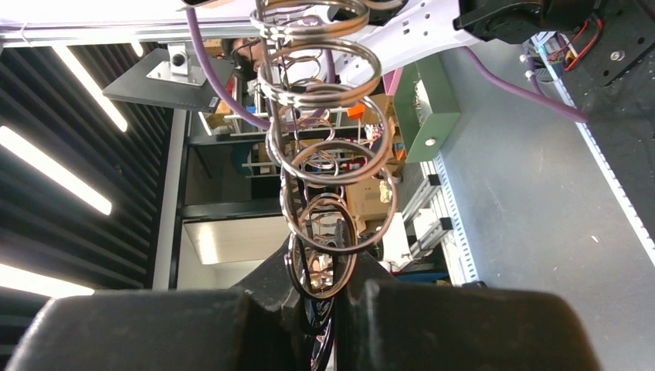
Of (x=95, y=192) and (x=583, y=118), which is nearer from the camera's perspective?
(x=583, y=118)

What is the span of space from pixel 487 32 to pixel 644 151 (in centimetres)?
19.0

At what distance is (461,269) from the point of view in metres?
0.711

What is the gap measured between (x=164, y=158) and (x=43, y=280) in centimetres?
209.1

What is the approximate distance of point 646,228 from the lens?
1.051 ft

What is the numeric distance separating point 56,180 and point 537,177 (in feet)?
9.572

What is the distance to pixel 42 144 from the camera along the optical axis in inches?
91.06

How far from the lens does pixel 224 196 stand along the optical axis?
418.1cm

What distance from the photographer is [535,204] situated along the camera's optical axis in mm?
470

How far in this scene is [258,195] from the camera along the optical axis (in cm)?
426.5

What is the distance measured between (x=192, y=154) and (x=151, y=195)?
73.5 cm

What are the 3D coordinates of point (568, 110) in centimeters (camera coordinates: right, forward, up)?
(29.4, 39.6, 8.8)

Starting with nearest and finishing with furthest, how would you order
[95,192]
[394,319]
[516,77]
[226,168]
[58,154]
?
1. [394,319]
2. [516,77]
3. [58,154]
4. [95,192]
5. [226,168]

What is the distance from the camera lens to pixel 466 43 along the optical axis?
37.5 centimetres

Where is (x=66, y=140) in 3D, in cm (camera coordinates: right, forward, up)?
(-200.7, 254.9, 33.8)

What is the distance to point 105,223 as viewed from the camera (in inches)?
117.16

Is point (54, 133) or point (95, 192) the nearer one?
point (54, 133)

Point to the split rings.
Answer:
[332,158]
